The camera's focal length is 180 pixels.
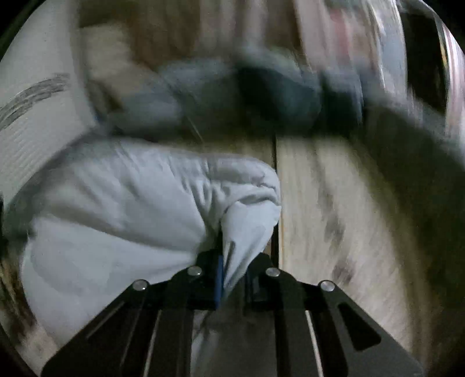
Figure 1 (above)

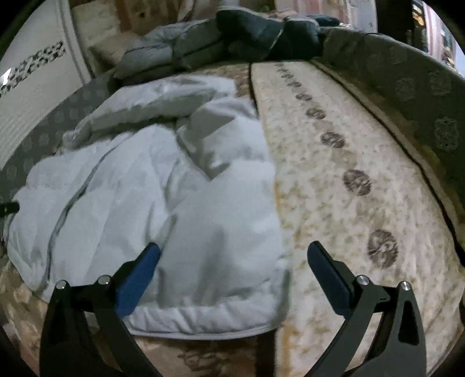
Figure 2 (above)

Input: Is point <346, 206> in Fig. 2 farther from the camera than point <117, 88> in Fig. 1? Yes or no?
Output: No.
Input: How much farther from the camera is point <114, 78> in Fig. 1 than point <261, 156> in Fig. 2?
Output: 37 inches.
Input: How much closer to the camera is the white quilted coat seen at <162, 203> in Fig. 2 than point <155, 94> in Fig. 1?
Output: 28 inches.
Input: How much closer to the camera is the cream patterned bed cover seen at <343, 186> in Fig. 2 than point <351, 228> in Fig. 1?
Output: 5 inches.
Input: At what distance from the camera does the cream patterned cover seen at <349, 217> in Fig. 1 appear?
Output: ~14 inches.
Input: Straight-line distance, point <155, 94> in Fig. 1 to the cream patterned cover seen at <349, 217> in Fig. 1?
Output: ~44 inches.
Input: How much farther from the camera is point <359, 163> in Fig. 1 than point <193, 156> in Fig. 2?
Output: 11 inches.
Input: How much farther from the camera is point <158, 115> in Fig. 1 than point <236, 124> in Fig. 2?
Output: 26 inches.
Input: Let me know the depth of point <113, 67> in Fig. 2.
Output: ~43 inches.
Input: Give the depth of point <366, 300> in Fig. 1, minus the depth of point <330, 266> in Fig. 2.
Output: 5 inches.
